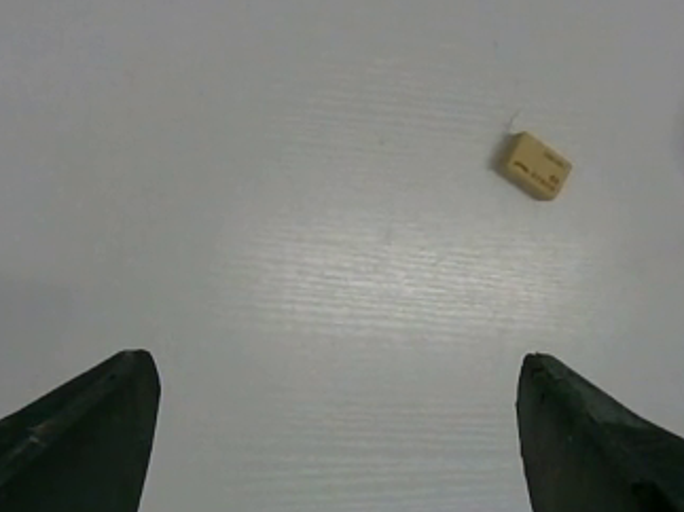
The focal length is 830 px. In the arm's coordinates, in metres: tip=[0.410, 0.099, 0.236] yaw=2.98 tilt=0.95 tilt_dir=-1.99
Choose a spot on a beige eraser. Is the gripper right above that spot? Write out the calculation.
Beige eraser: at (532, 166)
Where the gripper would land: (181, 325)
Error right in the image ≈ 0.171 m
Error up in the image ≈ 0.077 m
Image right, in the arm's axes = (cos(yaw), sin(yaw)) = (cos(2.98), sin(2.98)) = (-0.987, 0.161)
Image up, in the arm's axes = (-sin(yaw), cos(yaw)) = (-0.161, -0.987)
Move = error right · image right + error up · image up = 0.171 · (-0.987, 0.161) + 0.077 · (-0.161, -0.987) = (-0.181, -0.048) m
Goal = tip + move = (0.410, 0.099) + (-0.181, -0.048) = (0.229, 0.051) m
Length of the move = √((-0.181)² + (-0.048)²) = 0.187 m
Lined up (within 0.02 m)? 0.187 ≥ 0.02, so no
